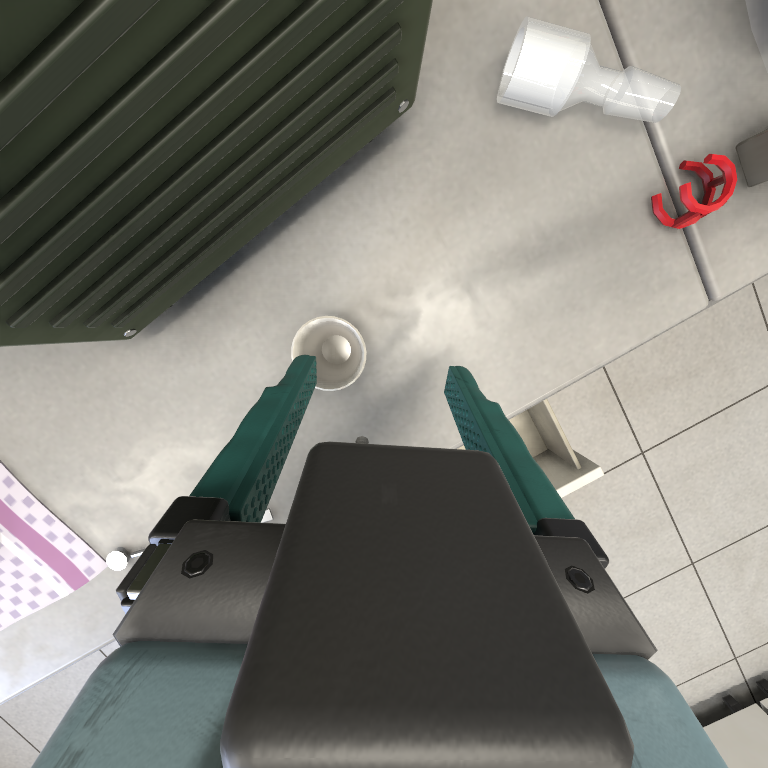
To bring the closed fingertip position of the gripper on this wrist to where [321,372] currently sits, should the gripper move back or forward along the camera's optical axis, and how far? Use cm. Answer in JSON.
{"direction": "forward", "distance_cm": 4.1}

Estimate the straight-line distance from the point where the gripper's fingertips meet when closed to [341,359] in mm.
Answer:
65

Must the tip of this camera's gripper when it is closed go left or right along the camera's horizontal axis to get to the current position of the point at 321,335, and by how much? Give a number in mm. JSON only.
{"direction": "left", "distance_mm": 42}

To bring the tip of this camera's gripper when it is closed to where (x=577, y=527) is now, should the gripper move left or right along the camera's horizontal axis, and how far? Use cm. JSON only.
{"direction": "right", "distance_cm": 4.9}

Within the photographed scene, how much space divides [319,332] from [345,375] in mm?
34

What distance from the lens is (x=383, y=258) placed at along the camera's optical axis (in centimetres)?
21.6

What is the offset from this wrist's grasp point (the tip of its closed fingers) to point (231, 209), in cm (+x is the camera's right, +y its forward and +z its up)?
(-7.1, -2.5, 7.7)

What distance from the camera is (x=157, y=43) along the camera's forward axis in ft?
0.247

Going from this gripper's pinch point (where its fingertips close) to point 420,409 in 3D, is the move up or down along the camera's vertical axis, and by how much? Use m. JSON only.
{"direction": "down", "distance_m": 0.025}

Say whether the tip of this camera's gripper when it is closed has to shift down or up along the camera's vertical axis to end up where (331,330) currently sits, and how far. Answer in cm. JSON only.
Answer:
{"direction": "up", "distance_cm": 3.2}

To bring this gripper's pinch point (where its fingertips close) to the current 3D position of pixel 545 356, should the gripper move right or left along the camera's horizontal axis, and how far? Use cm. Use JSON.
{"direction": "right", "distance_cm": 12.4}

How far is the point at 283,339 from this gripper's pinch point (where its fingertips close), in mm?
95

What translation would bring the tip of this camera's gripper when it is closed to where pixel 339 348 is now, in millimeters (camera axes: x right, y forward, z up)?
(-31, 55, 21)

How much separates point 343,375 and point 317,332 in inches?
1.32

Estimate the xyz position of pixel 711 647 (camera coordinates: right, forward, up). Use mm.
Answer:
(1521, 1423, -1224)

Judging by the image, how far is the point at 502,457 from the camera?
0.101 meters

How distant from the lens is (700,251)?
8.77 inches

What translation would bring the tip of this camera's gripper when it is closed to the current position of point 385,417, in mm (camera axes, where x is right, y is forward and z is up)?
(2, 69, -31)

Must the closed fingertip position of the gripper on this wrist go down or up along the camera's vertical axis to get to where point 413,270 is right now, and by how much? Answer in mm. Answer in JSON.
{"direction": "up", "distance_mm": 76}

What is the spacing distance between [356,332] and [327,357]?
4.8cm
